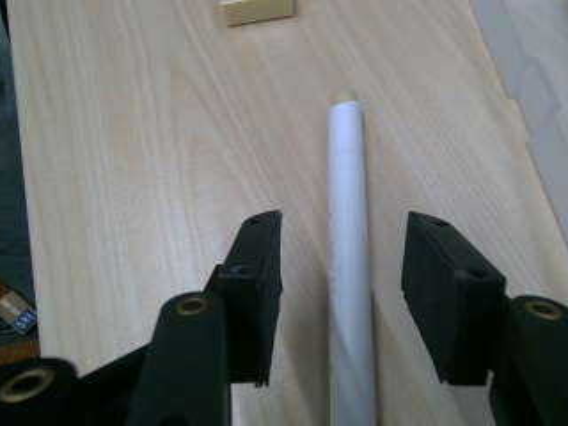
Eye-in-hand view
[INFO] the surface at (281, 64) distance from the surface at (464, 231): 103 millimeters
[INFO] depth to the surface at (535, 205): 130 millimeters
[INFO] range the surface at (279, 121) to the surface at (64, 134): 90 millimeters
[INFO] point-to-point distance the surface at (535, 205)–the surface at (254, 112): 111 millimeters
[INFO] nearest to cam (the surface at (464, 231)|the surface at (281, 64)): the surface at (464, 231)
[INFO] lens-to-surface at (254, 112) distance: 160 millimeters
